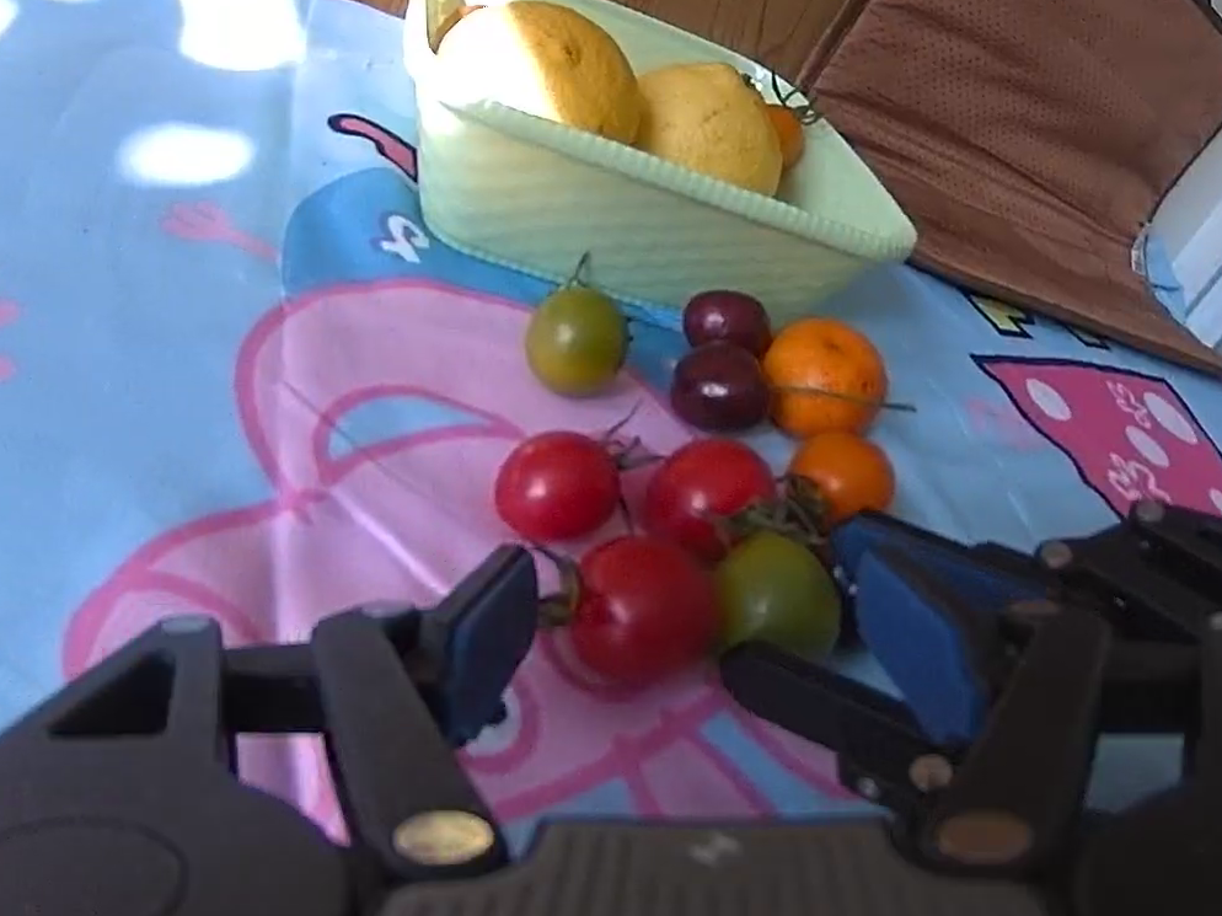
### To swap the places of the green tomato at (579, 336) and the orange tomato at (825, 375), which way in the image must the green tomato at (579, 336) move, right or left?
Right

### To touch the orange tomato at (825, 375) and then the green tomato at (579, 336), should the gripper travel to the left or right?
Left

